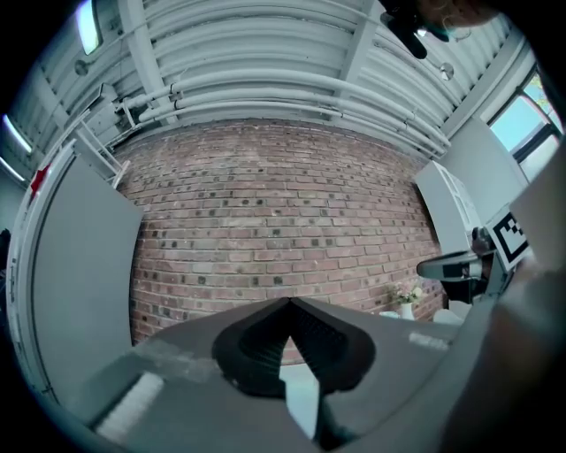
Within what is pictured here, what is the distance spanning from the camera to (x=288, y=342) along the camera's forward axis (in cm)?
48.4

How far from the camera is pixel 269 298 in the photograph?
0.55m

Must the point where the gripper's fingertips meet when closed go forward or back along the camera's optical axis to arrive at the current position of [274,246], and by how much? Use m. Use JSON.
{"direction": "forward", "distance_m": 0.525}

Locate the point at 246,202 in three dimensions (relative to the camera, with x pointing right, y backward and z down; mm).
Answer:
(-216, -700, -146)

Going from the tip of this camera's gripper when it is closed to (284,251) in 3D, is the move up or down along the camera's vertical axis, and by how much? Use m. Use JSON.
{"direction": "down", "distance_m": 0.056}

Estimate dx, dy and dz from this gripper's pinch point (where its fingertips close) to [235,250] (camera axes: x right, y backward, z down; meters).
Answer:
(-0.247, -0.498, 0.051)

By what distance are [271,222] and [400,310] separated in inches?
36.32

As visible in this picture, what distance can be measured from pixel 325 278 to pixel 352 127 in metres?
1.48

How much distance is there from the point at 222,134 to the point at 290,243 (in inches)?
41.20

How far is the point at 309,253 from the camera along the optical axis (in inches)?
25.26

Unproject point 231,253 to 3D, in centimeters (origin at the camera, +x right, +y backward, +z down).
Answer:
(-25.9, -60.0, 11.7)

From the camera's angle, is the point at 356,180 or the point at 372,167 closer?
the point at 356,180

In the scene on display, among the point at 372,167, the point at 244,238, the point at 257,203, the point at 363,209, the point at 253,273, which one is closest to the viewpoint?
the point at 253,273

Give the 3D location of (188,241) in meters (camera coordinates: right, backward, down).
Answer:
(-0.496, -0.591, 0.067)

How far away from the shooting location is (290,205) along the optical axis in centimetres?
72.2

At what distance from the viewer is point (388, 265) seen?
2.173 ft

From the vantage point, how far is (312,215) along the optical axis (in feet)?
2.35

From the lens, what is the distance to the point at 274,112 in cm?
101.8

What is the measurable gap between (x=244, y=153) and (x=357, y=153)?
3.058 feet

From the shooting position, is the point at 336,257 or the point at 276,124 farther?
the point at 276,124

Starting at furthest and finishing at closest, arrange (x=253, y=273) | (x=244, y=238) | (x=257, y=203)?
(x=257, y=203) > (x=244, y=238) > (x=253, y=273)

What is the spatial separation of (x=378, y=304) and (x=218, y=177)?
3.888 ft

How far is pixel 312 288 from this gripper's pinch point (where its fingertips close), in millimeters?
539

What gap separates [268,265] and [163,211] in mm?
706

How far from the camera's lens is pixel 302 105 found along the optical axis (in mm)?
903

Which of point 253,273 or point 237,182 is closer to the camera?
point 253,273

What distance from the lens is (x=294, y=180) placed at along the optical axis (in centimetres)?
78.6
